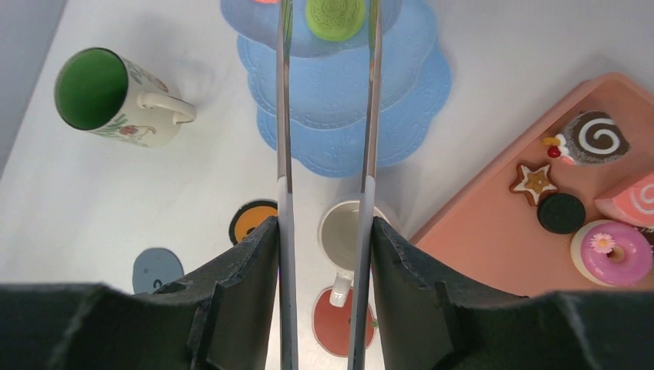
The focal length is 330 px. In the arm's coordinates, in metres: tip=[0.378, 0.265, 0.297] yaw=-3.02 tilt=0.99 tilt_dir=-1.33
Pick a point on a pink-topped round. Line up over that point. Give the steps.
Pink-topped round: at (609, 247)
Where the gripper would land: (366, 216)
Offset right in the image ≈ 0.250 m
Offset up in the image ≈ -0.030 m
Image right, in the arm's axes = (cos(yaw), sin(yaw)) = (cos(-3.02), sin(-3.02)) = (-0.993, -0.121)
Image up, in the arm's axes = (-sin(yaw), cos(yaw)) = (0.121, -0.993)
Move = offset right * image right + offset up * image up = 0.250 * (-0.993, -0.121) + (-0.030) * (0.121, -0.993) = (-0.252, 0.000) m
Target = tip + move = (0.378, 0.265) + (-0.252, 0.000) = (0.126, 0.265) m
Distance to move = sqrt((-0.252)^2 + 0.000^2) = 0.252 m
Lined up to begin with (within 0.02 m)? 0.252 >= 0.02, so no
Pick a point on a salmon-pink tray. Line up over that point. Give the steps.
Salmon-pink tray: at (484, 235)
Where the gripper would land: (366, 216)
Offset right in the image ≈ 0.139 m
Offset up in the image ≈ -0.022 m
Image right, in the arm's axes = (cos(yaw), sin(yaw)) = (cos(-3.02), sin(-3.02)) = (-0.993, -0.121)
Image up, in the arm's axes = (-sin(yaw), cos(yaw)) = (0.121, -0.993)
Move = offset right * image right + offset up * image up = 0.139 * (-0.993, -0.121) + (-0.022) * (0.121, -0.993) = (-0.141, 0.005) m
Target = tip + move = (0.378, 0.265) + (-0.141, 0.005) = (0.237, 0.270) m
Distance to move = sqrt((-0.141)^2 + 0.005^2) = 0.141 m
Lined up to begin with (within 0.02 m)? 0.141 >= 0.02, so no
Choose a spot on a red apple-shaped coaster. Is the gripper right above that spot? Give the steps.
Red apple-shaped coaster: at (330, 316)
Where the gripper would land: (366, 216)
Offset right in the image ≈ -0.048 m
Offset up in the image ≈ -0.128 m
Image right, in the arm's axes = (cos(yaw), sin(yaw)) = (cos(-3.02), sin(-3.02)) = (-0.993, -0.121)
Image up, in the arm's axes = (-sin(yaw), cos(yaw)) = (0.121, -0.993)
Move = offset right * image right + offset up * image up = -0.048 * (-0.993, -0.121) + (-0.128) * (0.121, -0.993) = (0.032, 0.133) m
Target = tip + move = (0.378, 0.265) + (0.032, 0.133) = (0.410, 0.398) m
Distance to move = sqrt(0.032^2 + 0.133^2) = 0.137 m
Lined up (within 0.02 m)? 0.137 >= 0.02, so no
